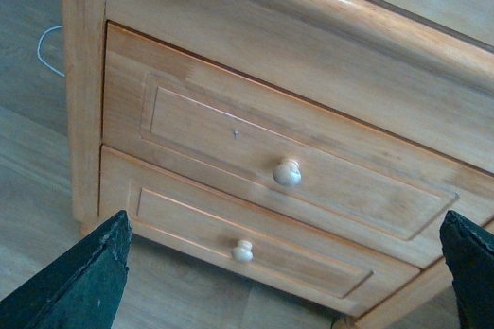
Is the gripper lined up with the knob @ (287, 174) to within 5 centimeters? Write 1 for yes and 0 for no.
0

